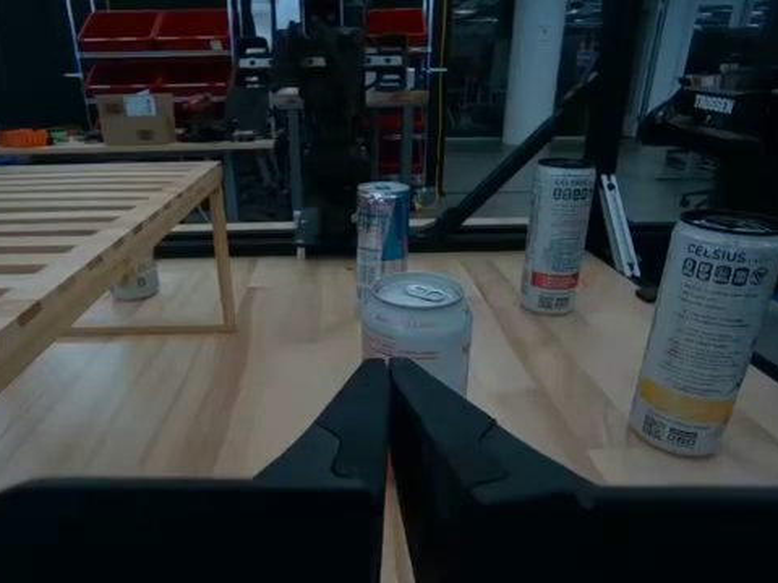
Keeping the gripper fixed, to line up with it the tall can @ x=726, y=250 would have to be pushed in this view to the left.
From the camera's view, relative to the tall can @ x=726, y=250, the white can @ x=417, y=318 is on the left.
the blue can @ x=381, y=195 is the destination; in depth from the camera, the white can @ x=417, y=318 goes farther
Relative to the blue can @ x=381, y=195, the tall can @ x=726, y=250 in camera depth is closer.
